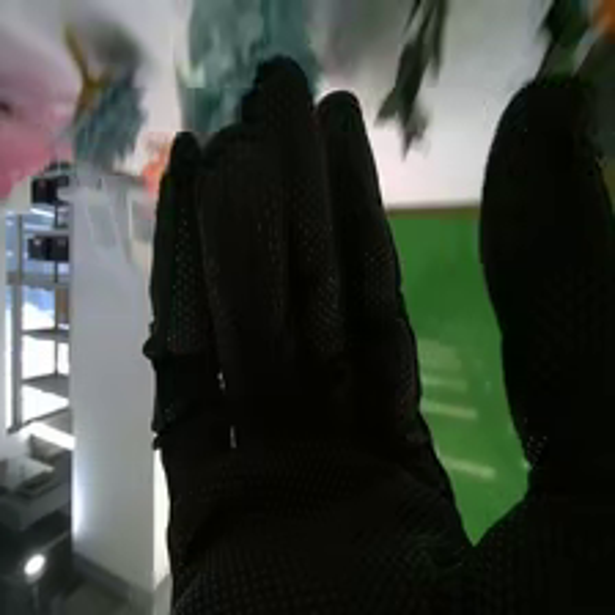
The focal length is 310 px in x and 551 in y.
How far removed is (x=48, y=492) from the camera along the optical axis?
3.349m

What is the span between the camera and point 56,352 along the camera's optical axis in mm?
3682

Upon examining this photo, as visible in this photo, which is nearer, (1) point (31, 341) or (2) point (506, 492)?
(2) point (506, 492)

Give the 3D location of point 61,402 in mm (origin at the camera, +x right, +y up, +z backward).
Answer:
(-2931, -645, -3621)

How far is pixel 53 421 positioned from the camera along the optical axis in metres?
3.627

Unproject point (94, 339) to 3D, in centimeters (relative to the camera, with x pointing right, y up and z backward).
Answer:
(-196.8, -17.5, -280.6)

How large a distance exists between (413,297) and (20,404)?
4412 millimetres

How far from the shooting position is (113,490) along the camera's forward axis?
2779 mm

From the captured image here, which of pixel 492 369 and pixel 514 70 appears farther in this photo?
pixel 492 369

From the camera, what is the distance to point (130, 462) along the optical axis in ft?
8.930

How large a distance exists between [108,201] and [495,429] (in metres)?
3.033

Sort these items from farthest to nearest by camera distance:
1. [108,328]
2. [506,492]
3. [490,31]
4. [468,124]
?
[108,328], [506,492], [468,124], [490,31]

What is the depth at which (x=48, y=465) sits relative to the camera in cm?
363.0

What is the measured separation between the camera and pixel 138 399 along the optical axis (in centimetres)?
268.4

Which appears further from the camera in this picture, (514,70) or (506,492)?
(506,492)

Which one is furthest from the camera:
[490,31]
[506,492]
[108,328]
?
[108,328]

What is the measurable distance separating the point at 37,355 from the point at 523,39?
483.6cm

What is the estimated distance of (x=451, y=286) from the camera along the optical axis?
3.711ft

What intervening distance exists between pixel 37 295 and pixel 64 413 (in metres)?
0.833

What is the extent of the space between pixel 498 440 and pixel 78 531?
3.522m

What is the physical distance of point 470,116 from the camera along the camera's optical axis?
14.6 cm

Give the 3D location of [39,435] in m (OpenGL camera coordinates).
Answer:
(-3.218, -0.871, -3.655)

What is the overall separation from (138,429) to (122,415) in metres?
0.189
